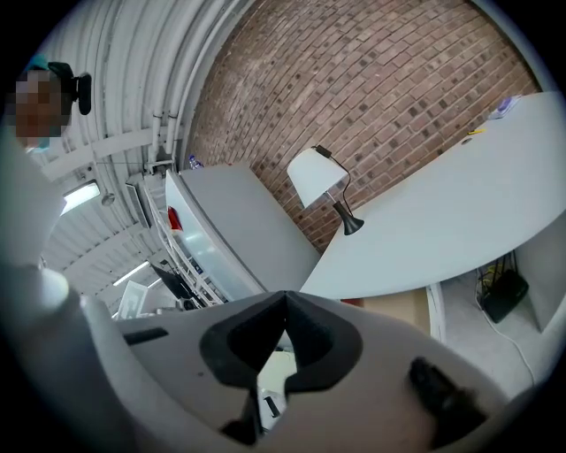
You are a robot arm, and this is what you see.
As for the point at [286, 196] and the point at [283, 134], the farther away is the point at [286, 196].
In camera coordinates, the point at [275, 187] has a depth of 100.8cm.
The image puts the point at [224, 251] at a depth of 55.4cm.
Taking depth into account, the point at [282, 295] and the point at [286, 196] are 93.7cm apart.
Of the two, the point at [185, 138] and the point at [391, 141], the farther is the point at [185, 138].
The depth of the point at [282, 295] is 9.8cm.
